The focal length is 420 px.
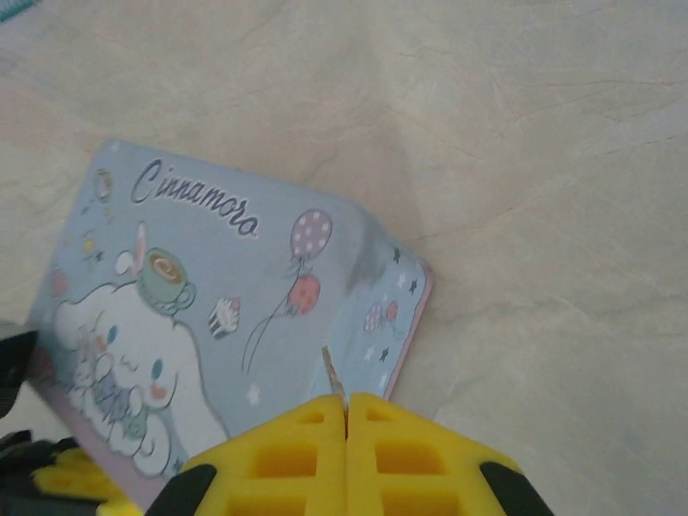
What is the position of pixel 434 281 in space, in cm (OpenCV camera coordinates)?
(4.5, 1.0, 19.7)

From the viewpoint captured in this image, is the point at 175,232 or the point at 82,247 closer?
the point at 175,232

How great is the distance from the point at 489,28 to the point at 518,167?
7.9 centimetres

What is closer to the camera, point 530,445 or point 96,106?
point 530,445

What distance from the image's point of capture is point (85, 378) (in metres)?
0.183

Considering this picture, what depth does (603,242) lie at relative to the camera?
168 mm

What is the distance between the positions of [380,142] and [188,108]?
0.549ft

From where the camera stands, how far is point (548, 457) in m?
0.161

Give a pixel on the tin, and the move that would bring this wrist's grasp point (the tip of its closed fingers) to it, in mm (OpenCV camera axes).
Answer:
[216,290], offset (-47, -23, 64)

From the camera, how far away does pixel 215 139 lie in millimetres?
292

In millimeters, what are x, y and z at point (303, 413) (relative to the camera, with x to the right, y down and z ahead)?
(-7, 30, 81)

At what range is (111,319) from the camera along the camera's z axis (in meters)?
0.182

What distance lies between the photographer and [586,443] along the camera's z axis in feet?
0.515

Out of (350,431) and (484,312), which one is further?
(484,312)

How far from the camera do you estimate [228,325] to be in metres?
0.151

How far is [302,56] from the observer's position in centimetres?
27.1

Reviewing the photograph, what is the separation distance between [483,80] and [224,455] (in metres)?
0.206

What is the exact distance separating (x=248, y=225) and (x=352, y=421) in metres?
0.097
